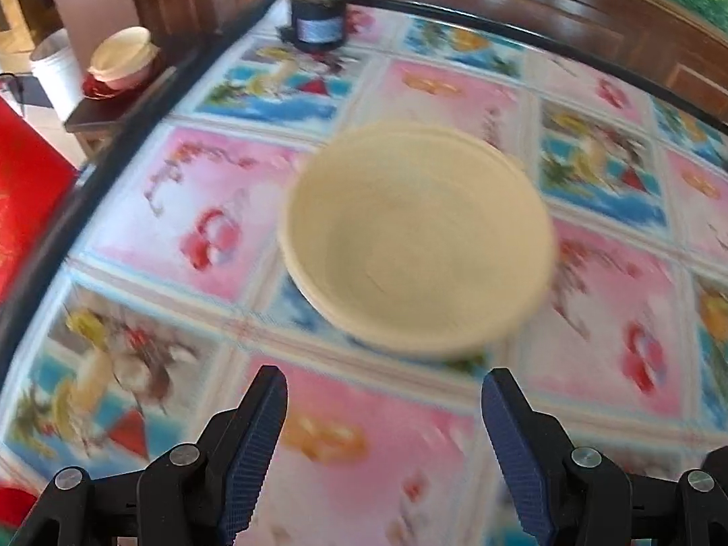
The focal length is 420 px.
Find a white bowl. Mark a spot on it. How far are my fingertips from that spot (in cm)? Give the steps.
Where the fingertips would meet: at (382, 385), depth ~ 13.1 cm
White bowl: at (415, 236), depth ~ 25.5 cm
Ahead = object depth - fingertip depth = 25.5 - 13.1 = 12.4 cm
Right of the fingertips ~ 2.0 cm
Down from the fingertips ~ -6.0 cm
Distance = sqrt(ahead**2 + right**2 + down**2) = sqrt(12.4**2 + 2.0**2 + (-6.0)**2) = 13.9 cm
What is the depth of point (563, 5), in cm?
82.7
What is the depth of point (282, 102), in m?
0.311
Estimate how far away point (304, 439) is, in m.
0.193
